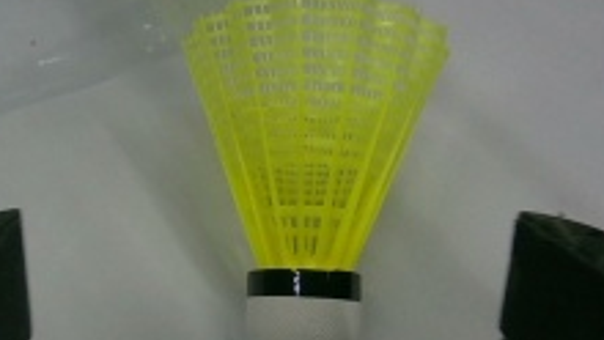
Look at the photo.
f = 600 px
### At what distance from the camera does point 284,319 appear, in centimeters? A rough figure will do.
about 13 centimeters

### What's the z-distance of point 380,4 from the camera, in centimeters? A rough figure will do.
about 13 centimeters

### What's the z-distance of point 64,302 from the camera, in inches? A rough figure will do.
about 6 inches

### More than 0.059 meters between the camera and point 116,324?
yes

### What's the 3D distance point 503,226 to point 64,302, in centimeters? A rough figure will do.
about 12 centimeters

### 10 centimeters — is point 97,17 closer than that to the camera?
no

